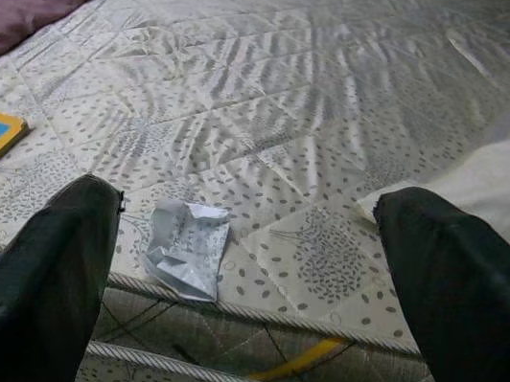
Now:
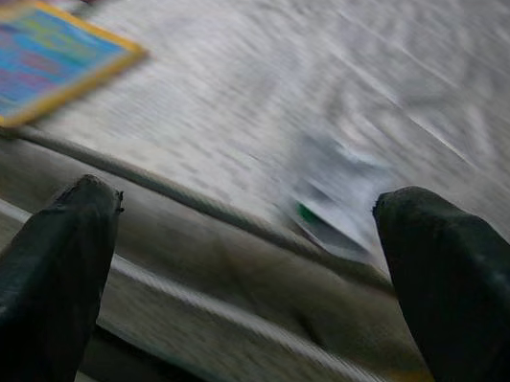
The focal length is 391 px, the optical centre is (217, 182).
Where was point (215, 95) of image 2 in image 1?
[93, 162]
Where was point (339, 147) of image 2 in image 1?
[189, 210]
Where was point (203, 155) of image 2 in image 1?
hidden
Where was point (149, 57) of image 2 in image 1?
[29, 129]
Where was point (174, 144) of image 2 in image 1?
hidden
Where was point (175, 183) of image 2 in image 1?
hidden
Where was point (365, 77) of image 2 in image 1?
[224, 121]
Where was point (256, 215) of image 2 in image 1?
[129, 275]
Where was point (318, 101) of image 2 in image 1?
[183, 154]
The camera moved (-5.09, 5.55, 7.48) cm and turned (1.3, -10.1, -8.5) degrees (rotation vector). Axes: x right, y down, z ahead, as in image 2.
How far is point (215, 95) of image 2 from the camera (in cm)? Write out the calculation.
Same point in image 1: (93, 162)
Lens distortion: small
With the camera's turn undone = (93, 162) rotated by (-1.3, 10.1, 8.5) degrees = (169, 159)
Disparity in y = 159 - 95 = 64 px
Pixels from centre = 159 - 182 = -23 px
Depth = (focal length × move down - pixels from centre × move ahead) / disparity = (391 × 5.55 - (-23) × 7.48) / 64 = (2170.05 - (-172.04)) / 64 = 2342.09 / 64 = 36.6 cm
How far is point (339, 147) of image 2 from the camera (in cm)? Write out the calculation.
Same point in image 1: (189, 210)
Lens distortion: small
With the camera's turn undone = (189, 210) rotated by (-1.3, 10.1, 8.5) degrees = (253, 220)
Disparity in x = 253 - 339 = -86 px
Pixels from centre = 253 - 217 = 36 px
Depth = (focal length × move right - pixels from centre × move ahead) / disparity = (391 × (-5.09) - 36 × 7.48) / (-86) = (-1990.19 - 269.28) / (-86) = -2259.47 / (-86) = 26.3 cm
